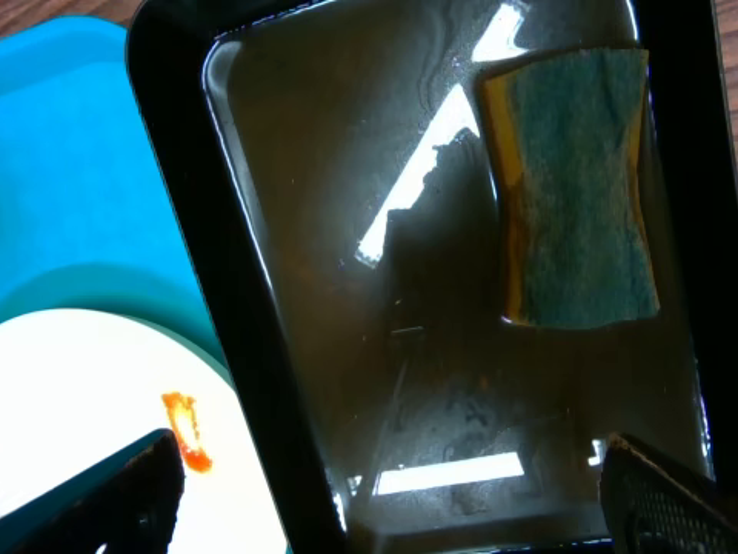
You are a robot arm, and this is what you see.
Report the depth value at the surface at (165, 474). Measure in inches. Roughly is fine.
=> about 4 in
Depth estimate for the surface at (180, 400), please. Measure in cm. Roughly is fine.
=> about 25 cm
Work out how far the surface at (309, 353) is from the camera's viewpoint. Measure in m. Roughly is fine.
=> about 0.23 m
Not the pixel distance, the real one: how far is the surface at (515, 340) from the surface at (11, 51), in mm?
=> about 247 mm
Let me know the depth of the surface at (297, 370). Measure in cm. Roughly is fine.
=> about 23 cm
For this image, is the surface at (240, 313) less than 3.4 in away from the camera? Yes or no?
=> no
